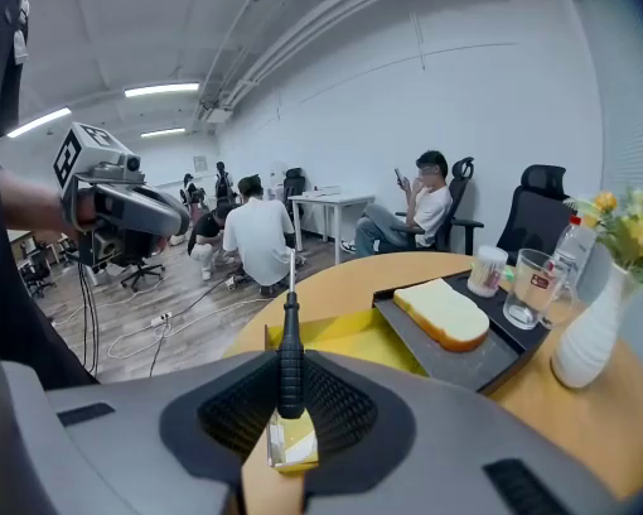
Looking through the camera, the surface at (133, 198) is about 0.13 m away.
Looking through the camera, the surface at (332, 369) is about 0.08 m away.
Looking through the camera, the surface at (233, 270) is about 2.18 m away.
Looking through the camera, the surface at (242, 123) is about 3.92 m away.
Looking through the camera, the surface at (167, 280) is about 1.96 m away.
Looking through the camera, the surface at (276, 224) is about 1.39 m away.
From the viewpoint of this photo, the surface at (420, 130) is 1.52 m away.
